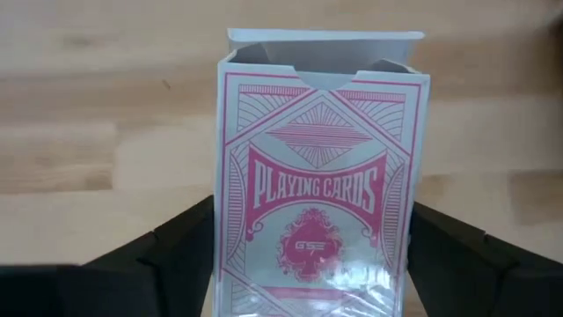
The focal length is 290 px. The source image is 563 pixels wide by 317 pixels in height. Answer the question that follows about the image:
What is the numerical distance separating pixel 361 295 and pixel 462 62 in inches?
6.17

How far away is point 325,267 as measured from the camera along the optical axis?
84 mm

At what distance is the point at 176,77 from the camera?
183 millimetres

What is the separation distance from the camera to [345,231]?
8.3 centimetres

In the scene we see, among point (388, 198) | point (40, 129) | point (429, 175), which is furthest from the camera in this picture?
point (40, 129)

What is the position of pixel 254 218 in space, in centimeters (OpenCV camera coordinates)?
(-0.8, 1.7, 8.2)

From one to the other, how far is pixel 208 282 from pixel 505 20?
218 millimetres

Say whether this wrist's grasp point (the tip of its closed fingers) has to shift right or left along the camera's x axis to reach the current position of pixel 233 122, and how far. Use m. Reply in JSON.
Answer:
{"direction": "left", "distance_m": 0.024}

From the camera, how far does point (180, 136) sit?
0.583ft

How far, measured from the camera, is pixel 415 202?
3.87 inches

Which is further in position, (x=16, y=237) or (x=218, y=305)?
(x=16, y=237)

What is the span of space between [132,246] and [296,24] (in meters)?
0.16

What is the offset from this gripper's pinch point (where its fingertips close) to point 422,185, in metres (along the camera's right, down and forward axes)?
(0.070, -0.004, 0.055)

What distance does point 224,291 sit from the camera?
0.276 feet

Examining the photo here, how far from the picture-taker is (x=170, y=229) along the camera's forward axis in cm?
7.6

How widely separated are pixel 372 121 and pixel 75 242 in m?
0.19

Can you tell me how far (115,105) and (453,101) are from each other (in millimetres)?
209

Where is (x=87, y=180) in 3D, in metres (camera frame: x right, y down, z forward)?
(-0.121, 0.013, 0.178)

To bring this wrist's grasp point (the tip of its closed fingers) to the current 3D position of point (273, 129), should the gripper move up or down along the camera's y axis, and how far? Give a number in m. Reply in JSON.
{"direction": "up", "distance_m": 0.027}

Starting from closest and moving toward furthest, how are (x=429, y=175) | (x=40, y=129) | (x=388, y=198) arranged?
1. (x=388, y=198)
2. (x=429, y=175)
3. (x=40, y=129)

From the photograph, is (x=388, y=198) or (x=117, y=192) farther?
(x=117, y=192)

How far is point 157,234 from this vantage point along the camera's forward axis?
73 millimetres

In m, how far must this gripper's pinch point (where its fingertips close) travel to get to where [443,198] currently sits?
0.10

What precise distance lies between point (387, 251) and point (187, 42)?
172 millimetres

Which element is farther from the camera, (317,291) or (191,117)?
(191,117)

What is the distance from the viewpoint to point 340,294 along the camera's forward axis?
0.09 meters

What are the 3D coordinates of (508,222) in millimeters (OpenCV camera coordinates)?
(126, 35, 158)
